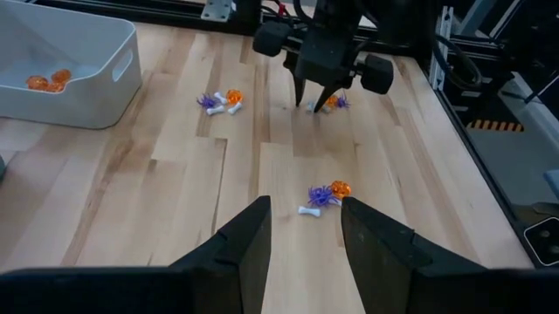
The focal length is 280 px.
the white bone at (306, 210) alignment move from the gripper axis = right 1.6cm; down 10.8cm
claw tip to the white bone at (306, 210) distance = 21.5cm
